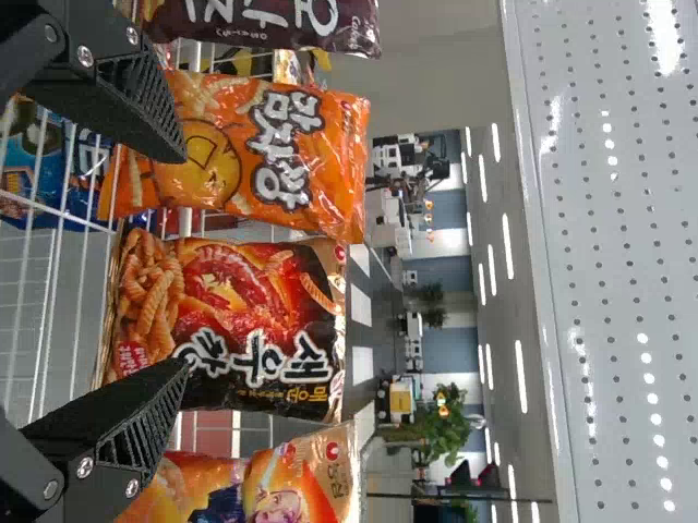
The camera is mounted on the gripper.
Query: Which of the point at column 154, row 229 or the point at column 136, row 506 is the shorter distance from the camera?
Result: The point at column 136, row 506
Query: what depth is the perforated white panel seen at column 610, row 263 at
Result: 375 millimetres
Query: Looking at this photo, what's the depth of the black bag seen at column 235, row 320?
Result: 343 millimetres
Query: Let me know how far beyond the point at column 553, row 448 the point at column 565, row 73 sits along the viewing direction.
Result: 64 millimetres
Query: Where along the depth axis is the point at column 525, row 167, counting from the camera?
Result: 403 millimetres
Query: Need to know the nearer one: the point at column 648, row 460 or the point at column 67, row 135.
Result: The point at column 648, row 460
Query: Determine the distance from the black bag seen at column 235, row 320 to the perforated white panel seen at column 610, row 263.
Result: 325 millimetres
